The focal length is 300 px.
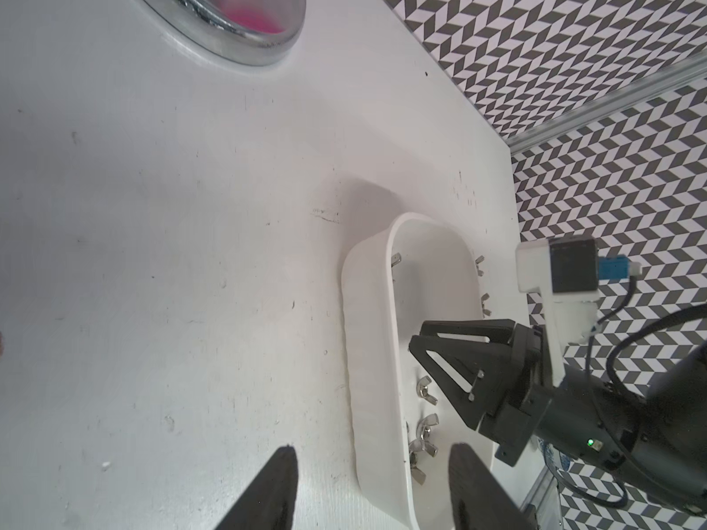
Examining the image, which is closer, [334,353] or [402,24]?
[334,353]

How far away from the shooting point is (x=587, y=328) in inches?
7.83

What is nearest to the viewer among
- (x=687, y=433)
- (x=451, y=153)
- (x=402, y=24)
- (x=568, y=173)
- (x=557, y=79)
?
(x=687, y=433)

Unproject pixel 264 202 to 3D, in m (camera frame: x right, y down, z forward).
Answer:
(-0.064, -0.042, 0.219)

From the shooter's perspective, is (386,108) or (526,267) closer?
(526,267)

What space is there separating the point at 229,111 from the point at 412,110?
10.38 inches

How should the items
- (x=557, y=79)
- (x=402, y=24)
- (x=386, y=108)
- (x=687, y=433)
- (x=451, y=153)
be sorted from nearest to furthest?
(x=687, y=433), (x=386, y=108), (x=402, y=24), (x=451, y=153), (x=557, y=79)

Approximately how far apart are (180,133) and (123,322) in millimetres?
109

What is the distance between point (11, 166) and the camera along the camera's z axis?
132 millimetres

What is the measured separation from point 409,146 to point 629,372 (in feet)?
2.000

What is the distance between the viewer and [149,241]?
0.164m

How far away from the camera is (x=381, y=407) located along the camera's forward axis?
0.212 metres

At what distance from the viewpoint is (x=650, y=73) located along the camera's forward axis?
586 mm

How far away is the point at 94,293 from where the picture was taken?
0.471 ft

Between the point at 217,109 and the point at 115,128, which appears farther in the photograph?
the point at 217,109

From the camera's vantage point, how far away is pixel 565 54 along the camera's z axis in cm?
52.5

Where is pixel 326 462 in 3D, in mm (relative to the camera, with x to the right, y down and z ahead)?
(-21, 143, 224)

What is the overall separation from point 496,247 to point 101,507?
1.938 ft

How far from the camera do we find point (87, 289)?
0.142 metres

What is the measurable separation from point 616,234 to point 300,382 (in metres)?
0.713

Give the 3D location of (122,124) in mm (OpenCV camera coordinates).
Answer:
(-125, -71, 164)

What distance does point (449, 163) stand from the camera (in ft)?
1.516

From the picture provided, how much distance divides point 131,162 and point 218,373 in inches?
4.79
